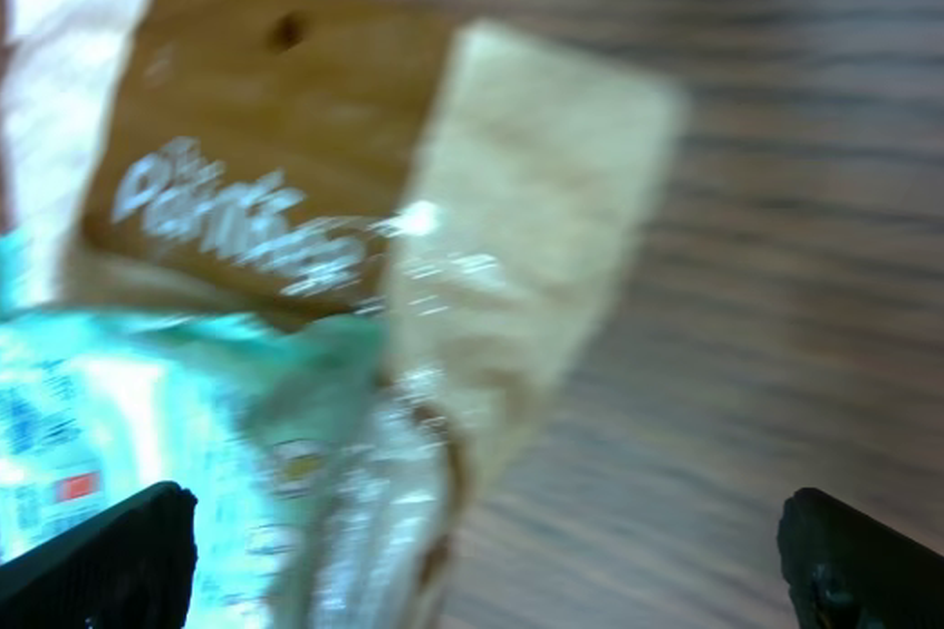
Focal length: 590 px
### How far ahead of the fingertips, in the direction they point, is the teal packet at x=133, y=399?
17 millimetres

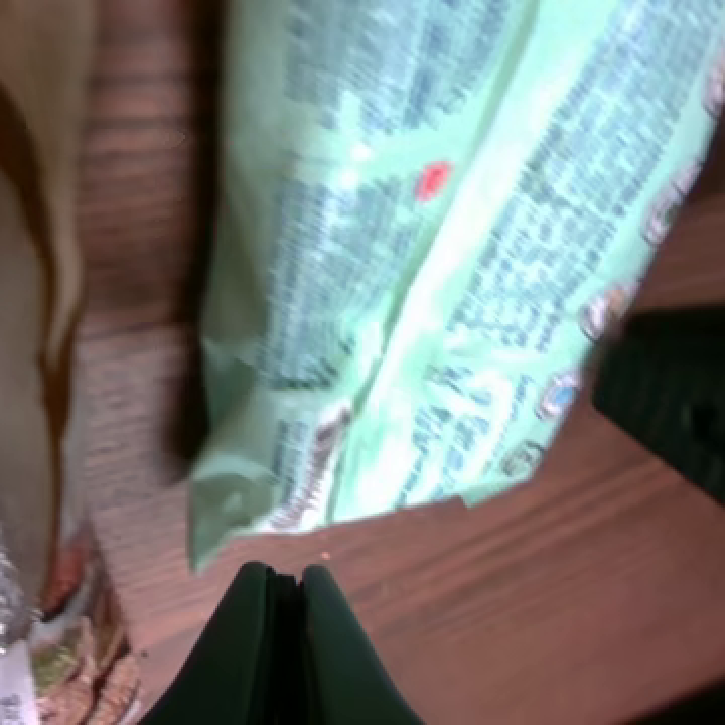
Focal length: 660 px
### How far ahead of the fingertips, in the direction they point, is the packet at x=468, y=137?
11 millimetres

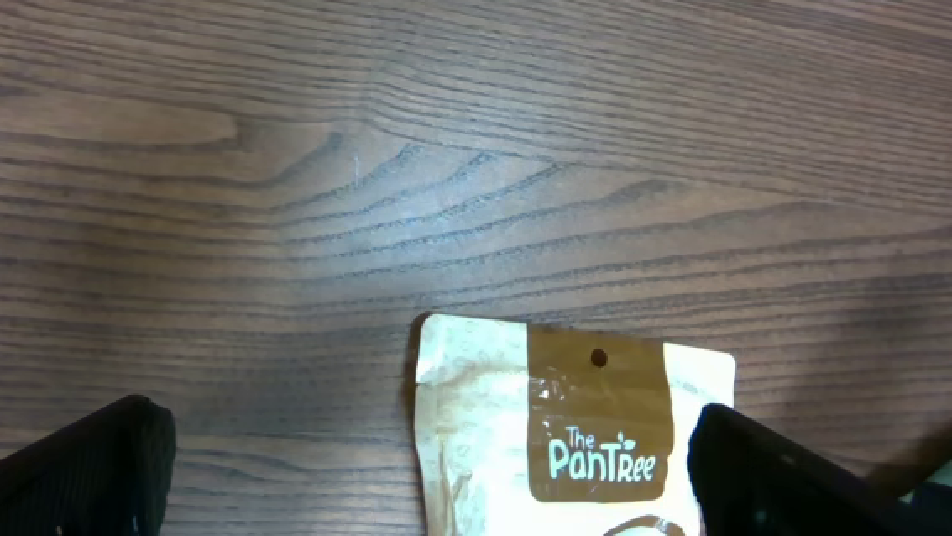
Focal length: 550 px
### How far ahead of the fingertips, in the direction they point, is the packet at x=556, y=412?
90 millimetres

